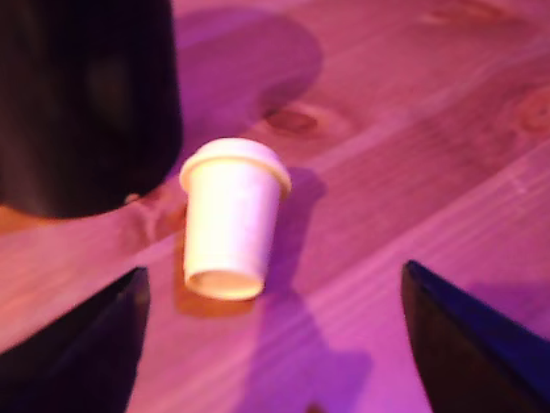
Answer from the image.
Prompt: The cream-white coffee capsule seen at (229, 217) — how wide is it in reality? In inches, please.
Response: Approximately 1.1 inches

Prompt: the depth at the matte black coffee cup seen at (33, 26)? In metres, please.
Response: Approximately 0.157 metres

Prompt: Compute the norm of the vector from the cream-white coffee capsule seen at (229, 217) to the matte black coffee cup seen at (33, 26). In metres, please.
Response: Approximately 0.076 metres

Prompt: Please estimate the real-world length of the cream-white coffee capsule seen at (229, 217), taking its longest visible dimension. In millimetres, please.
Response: Approximately 55 millimetres

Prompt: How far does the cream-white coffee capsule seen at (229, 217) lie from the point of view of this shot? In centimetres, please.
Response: Approximately 17.7 centimetres

